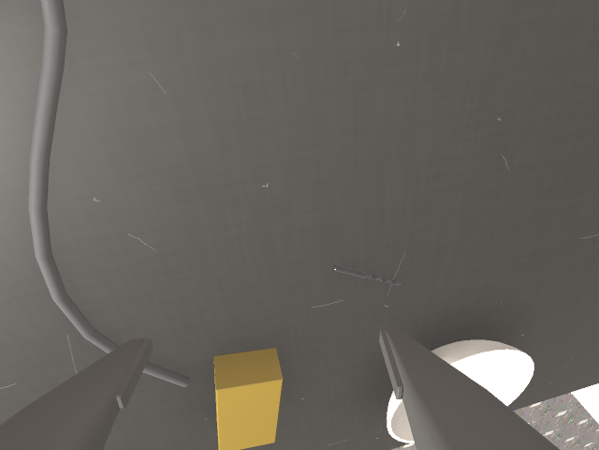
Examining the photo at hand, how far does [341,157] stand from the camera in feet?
0.56

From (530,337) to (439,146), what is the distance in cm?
22.2

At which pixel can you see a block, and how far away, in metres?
[247, 398], 0.222 metres

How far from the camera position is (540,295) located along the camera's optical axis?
0.916 feet

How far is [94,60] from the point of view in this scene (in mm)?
127

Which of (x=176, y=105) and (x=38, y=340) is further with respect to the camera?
(x=38, y=340)

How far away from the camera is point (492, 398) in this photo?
0.253 feet

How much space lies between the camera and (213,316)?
8.26 inches

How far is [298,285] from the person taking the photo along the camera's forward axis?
0.695ft

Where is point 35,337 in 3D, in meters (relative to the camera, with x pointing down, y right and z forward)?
(0.056, -0.132, 0.188)

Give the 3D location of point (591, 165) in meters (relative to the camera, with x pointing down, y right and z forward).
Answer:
(-0.034, 0.166, 0.213)

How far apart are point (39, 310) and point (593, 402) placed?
260.9cm

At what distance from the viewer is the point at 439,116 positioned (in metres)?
0.17

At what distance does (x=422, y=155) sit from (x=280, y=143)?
0.07 meters

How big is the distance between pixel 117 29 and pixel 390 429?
0.29 m

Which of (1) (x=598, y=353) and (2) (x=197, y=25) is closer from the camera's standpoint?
(2) (x=197, y=25)

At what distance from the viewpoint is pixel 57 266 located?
6.63 inches

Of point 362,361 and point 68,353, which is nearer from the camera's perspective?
point 68,353
